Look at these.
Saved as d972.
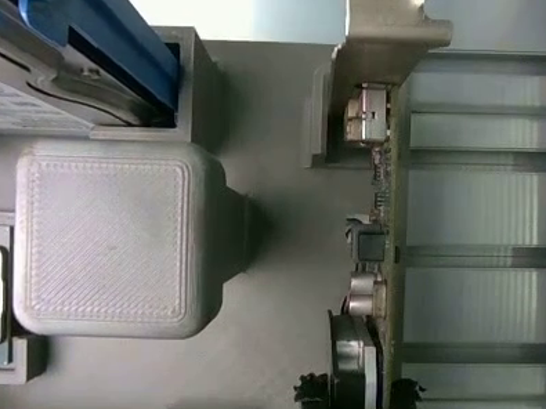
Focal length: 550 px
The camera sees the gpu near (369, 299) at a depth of 14.9 cm.
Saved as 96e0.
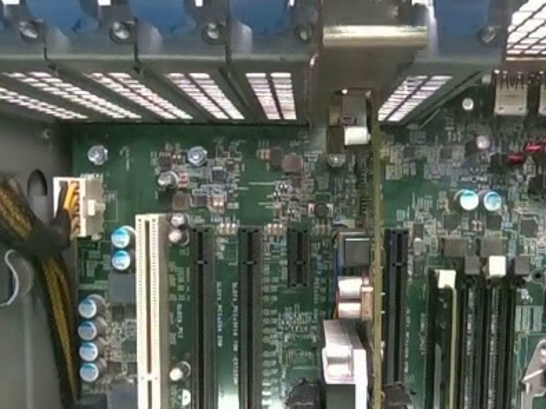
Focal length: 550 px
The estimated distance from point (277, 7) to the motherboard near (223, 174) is 12.5 cm.
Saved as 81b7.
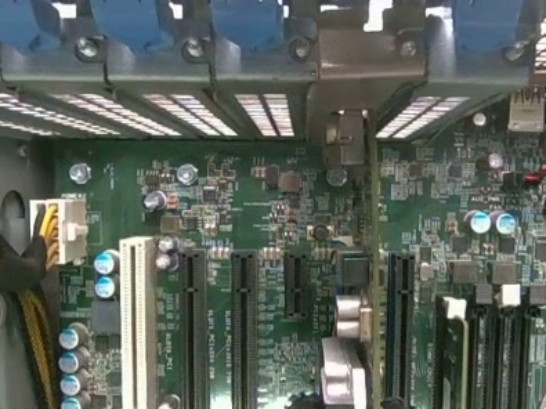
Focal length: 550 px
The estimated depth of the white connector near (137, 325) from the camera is 20.6 cm.
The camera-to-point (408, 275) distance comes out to 20.5 cm.
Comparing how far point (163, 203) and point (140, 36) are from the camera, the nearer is point (140, 36).
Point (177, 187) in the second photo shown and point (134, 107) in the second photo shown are 4.9 cm apart.
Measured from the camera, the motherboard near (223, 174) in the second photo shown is 23.3 cm away.
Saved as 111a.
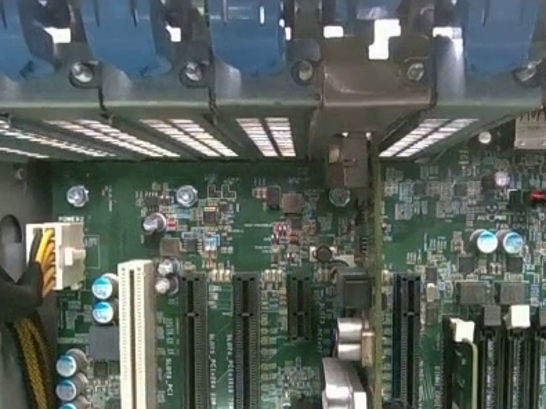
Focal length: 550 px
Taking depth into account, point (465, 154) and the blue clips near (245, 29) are 14.1 cm apart.
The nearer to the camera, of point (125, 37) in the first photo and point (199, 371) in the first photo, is point (125, 37) in the first photo.
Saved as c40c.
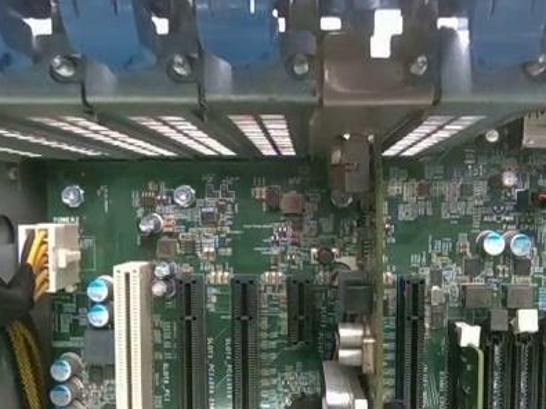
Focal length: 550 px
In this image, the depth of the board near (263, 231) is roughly 20.4 cm.
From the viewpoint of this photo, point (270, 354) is 20.3 cm away.
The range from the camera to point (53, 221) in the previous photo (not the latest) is 21.6 cm.
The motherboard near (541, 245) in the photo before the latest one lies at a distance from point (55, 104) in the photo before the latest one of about 17.8 cm.
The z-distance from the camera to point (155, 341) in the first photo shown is 21.8 cm.
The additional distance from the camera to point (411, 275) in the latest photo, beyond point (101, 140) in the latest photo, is 4.9 cm.
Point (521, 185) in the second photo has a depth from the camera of 22.5 cm.
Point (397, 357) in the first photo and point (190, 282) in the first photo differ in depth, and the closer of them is point (190, 282) in the first photo.
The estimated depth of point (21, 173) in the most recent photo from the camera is 20.5 cm.
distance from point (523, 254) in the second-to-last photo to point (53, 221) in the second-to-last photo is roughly 18.2 cm
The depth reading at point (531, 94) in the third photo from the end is 19.1 cm.
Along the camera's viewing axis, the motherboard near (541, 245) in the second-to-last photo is 20.3 cm out.
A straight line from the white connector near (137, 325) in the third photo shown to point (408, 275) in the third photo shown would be 10.4 cm long.
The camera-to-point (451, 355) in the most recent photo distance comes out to 19.4 cm.
